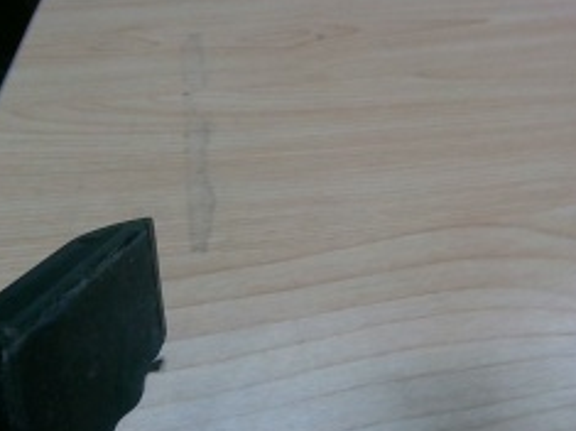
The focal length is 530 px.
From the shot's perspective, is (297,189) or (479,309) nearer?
(479,309)

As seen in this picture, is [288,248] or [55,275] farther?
[288,248]

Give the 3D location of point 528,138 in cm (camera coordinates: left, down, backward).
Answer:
(-9.7, -3.1, -20.4)

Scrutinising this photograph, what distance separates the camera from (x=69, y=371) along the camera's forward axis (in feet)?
0.230

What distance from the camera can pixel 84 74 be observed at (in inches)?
10.01

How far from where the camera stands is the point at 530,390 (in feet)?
0.418

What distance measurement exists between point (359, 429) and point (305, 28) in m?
0.218

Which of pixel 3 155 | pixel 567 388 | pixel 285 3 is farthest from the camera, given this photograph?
pixel 285 3

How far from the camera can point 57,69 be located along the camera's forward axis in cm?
25.9

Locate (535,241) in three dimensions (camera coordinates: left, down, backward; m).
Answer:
(-0.080, 0.008, -0.164)

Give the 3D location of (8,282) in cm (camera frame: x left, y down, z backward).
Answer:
(8.0, 2.0, -16.5)

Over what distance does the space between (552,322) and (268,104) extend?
0.144 m

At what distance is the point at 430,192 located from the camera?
18.4 cm

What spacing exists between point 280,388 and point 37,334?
0.080 m

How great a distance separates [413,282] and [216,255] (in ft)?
0.199

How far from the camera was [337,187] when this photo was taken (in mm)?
188

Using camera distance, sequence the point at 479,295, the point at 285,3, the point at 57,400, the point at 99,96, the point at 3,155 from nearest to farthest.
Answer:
1. the point at 57,400
2. the point at 479,295
3. the point at 3,155
4. the point at 99,96
5. the point at 285,3

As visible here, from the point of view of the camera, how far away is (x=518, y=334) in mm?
139

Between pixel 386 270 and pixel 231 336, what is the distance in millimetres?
49

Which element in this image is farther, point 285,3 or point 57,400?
point 285,3

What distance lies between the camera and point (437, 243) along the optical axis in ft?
0.544

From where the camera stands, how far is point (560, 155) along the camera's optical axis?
194 millimetres

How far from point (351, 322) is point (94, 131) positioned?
0.134 metres
